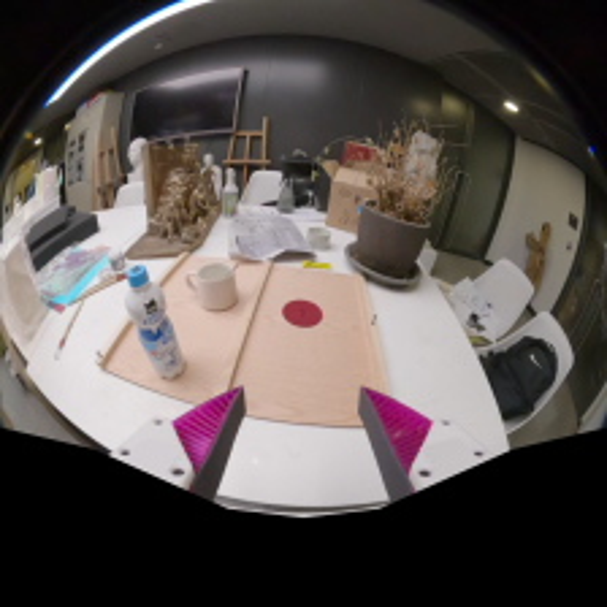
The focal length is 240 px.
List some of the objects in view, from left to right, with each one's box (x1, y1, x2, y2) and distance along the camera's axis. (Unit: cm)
wooden board: [103, 257, 390, 428], 41.1 cm
white chair: [114, 182, 144, 209], 149.6 cm
plastic bottle: [125, 266, 184, 379], 26.0 cm
brown sculpture: [127, 144, 219, 260], 68.9 cm
white mug: [187, 263, 238, 312], 46.8 cm
plastic bottle: [222, 168, 238, 217], 89.2 cm
newspaper: [228, 214, 314, 260], 82.7 cm
white chair: [241, 171, 282, 206], 177.1 cm
red round coaster: [282, 301, 322, 328], 54.2 cm
cardboard box: [325, 168, 377, 233], 90.3 cm
newspaper: [450, 279, 499, 344], 113.4 cm

